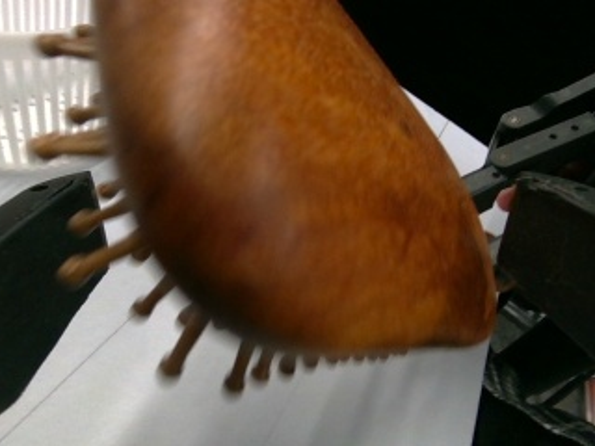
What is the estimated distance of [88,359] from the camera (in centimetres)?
18.5

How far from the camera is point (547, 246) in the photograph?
0.08 meters

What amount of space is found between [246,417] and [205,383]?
0.03m

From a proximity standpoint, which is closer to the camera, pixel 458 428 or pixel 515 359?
pixel 458 428

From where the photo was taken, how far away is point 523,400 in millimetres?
285

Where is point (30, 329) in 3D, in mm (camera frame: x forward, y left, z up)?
(66, 45, -18)

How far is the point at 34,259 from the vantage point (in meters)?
0.07

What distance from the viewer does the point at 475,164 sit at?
47.6 centimetres

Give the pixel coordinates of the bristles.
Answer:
(99, 261)

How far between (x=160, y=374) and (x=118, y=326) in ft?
0.11

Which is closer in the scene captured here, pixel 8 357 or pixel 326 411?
pixel 8 357

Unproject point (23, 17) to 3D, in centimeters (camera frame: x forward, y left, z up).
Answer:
(26.8, 19.1, 14.3)

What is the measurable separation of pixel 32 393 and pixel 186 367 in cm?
6.8

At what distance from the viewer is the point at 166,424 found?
184 mm

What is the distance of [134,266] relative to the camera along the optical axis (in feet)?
0.72

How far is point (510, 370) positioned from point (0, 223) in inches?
12.93

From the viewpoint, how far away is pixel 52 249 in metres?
0.07

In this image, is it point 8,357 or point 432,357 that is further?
point 432,357
